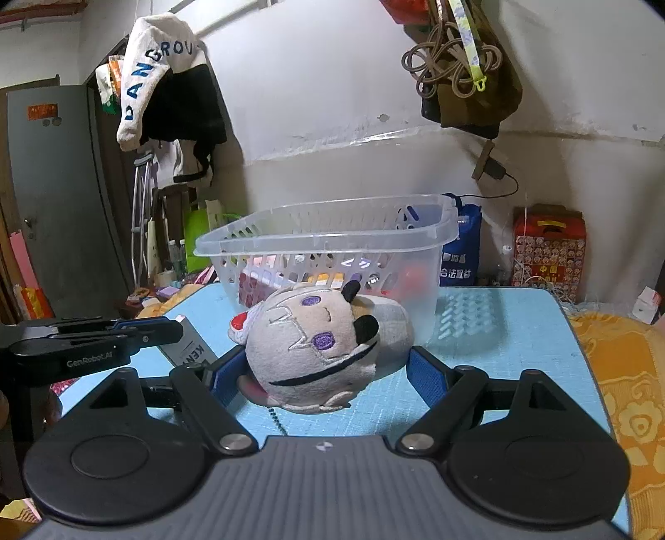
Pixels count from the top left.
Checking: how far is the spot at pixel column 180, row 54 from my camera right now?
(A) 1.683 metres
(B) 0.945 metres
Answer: (B)
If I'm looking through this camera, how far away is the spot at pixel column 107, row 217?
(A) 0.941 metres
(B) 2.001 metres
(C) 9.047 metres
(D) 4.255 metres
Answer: (B)
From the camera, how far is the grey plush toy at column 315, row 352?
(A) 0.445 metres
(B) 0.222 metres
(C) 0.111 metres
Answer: (C)
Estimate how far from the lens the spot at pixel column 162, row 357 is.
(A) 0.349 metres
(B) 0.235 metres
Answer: (A)
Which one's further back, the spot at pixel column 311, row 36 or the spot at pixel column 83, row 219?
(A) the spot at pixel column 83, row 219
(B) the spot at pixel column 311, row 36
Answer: (A)
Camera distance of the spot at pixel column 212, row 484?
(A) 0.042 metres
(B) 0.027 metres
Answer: (A)
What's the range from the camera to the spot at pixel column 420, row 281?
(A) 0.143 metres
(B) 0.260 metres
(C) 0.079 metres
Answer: (B)
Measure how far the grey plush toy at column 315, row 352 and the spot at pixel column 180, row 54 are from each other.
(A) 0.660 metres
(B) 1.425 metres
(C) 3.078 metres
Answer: (B)
